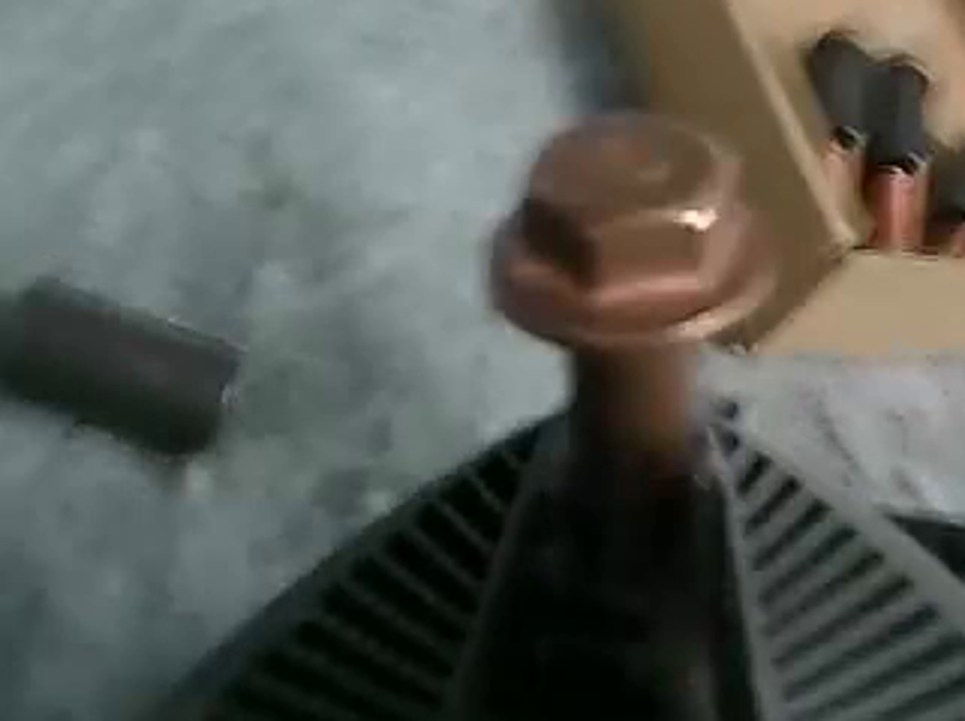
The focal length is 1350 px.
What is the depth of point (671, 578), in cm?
11.6
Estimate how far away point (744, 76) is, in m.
0.290
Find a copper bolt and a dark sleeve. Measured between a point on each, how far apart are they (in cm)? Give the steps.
Copper bolt: at (629, 232), depth ≈ 10.3 cm
Dark sleeve: at (94, 362), depth ≈ 20.5 cm
Gap in the image plane ≈ 8.4 cm
Depth gap = 20.5 - 10.3 = 10.2 cm
Distance = √(gap in the image plane² + depth gap²) = √(8.4² + 10.2²) = 13.2 cm
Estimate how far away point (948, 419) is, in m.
0.303
